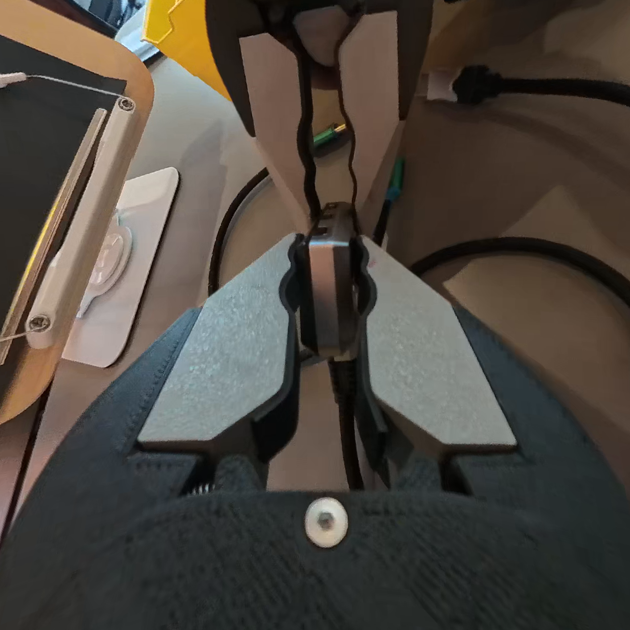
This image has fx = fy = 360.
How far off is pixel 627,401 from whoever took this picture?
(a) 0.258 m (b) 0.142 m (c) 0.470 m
b

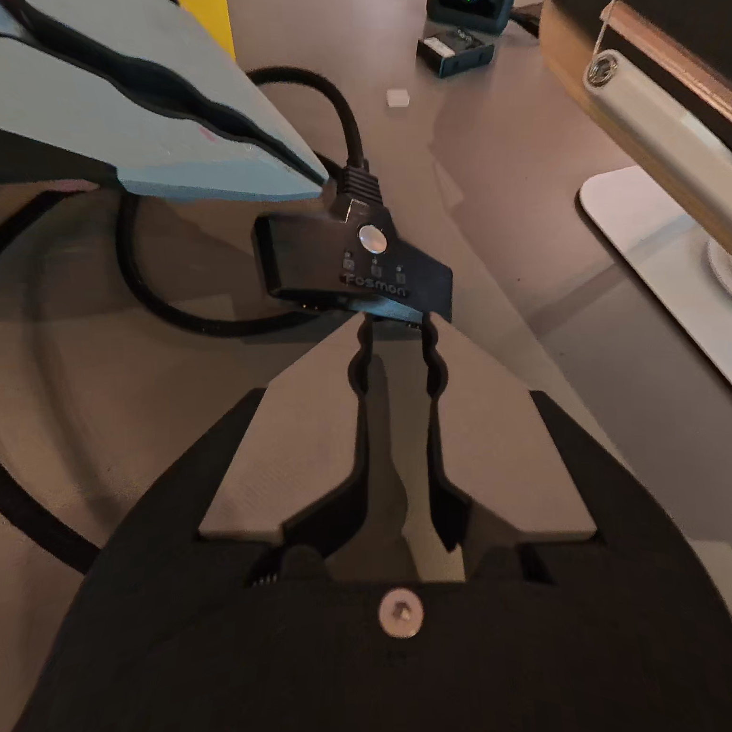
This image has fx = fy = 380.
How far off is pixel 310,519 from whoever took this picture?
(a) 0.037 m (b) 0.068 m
b

